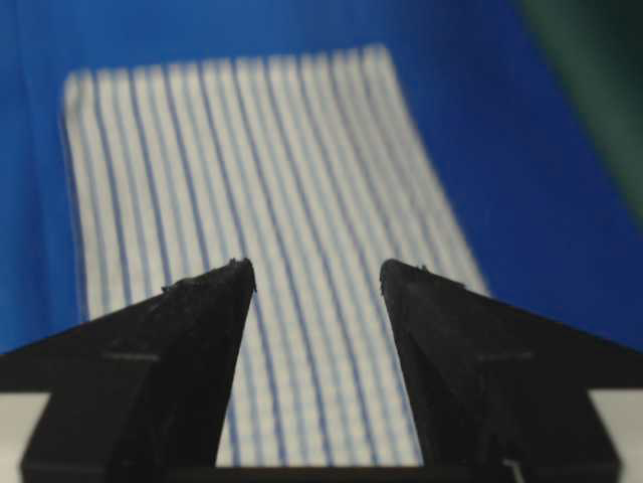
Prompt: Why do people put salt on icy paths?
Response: Salt lowers the freezing point of water, which helps the ice melt.

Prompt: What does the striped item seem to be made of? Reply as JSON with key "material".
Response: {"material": "fabric"}

Prompt: Guess how far the spot at (252, 151) is from the lens. Round it.
Response: 0.48 m

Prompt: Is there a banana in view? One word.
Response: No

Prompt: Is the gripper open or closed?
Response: It's open.

